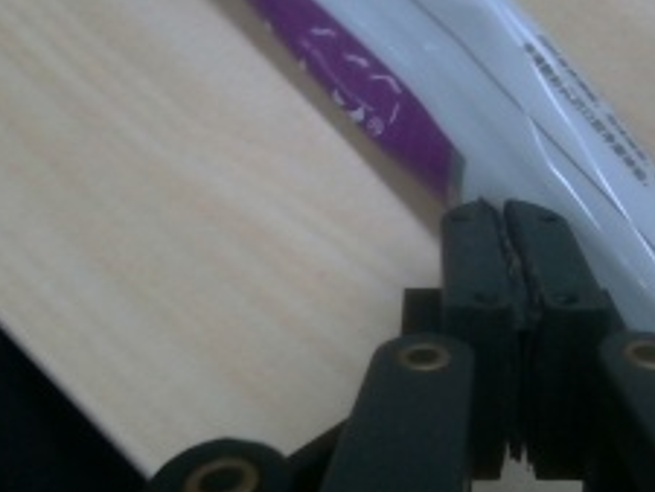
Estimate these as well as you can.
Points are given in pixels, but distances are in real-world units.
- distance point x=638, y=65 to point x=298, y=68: 7.5 cm
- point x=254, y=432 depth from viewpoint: 11.4 cm
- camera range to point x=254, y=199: 12.8 cm
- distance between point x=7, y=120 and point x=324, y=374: 8.3 cm
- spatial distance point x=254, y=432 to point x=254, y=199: 4.3 cm
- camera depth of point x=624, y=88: 12.8 cm
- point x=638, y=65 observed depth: 12.9 cm
